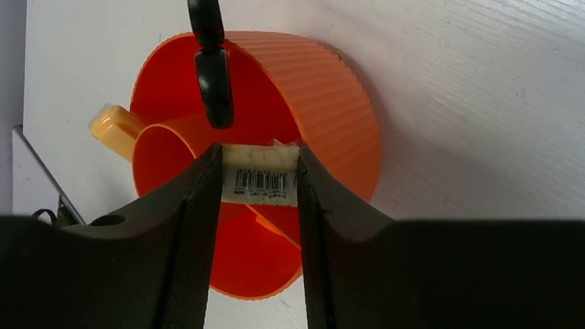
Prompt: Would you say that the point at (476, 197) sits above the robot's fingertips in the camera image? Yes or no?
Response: no

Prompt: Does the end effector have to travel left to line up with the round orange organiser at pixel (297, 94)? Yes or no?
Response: no

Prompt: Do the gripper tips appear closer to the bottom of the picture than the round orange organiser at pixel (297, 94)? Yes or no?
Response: yes

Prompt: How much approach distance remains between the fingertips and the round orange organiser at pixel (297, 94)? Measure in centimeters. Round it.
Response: 3 centimeters

